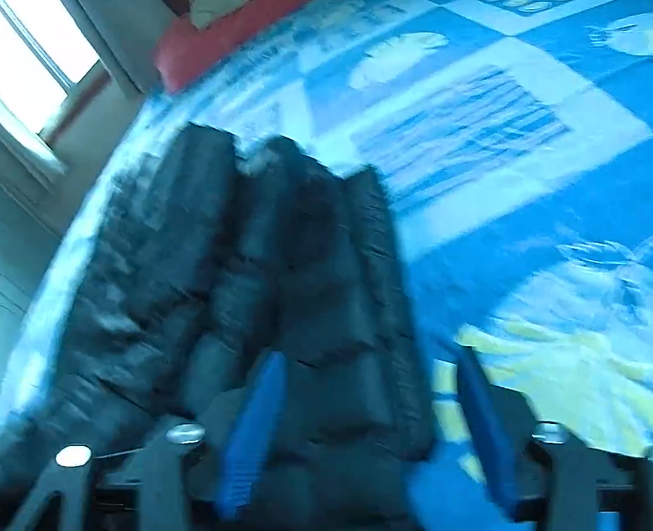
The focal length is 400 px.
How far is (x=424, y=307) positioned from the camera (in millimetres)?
215

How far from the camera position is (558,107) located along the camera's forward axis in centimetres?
24.2

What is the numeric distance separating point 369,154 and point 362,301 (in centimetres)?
17.8

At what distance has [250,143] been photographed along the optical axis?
1.758 feet

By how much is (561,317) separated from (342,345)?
110 mm

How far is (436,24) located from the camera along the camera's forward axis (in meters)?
0.465

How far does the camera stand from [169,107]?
1.303 metres

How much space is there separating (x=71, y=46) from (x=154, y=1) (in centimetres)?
71.6

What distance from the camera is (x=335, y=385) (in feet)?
0.616

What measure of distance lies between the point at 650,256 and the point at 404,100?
29.3cm

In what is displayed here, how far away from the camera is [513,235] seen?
20.7 cm

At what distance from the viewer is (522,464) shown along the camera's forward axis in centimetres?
6.4

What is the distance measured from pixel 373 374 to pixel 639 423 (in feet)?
0.413

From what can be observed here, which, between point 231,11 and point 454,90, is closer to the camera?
point 454,90

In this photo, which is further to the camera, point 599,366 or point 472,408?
point 599,366

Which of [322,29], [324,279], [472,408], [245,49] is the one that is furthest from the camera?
[245,49]

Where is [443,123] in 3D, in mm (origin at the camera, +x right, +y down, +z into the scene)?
(99, -123, 312)

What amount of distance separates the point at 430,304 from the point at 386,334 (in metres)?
0.033

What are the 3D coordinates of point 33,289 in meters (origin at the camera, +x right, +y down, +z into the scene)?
(-1.845, 0.156, 1.955)

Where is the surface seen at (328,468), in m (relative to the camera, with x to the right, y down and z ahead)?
(-0.001, 0.092, 0.162)

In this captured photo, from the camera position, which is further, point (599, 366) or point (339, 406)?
point (339, 406)

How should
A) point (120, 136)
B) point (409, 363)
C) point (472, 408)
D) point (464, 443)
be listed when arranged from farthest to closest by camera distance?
point (120, 136)
point (409, 363)
point (464, 443)
point (472, 408)

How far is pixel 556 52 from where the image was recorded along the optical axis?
0.281 meters
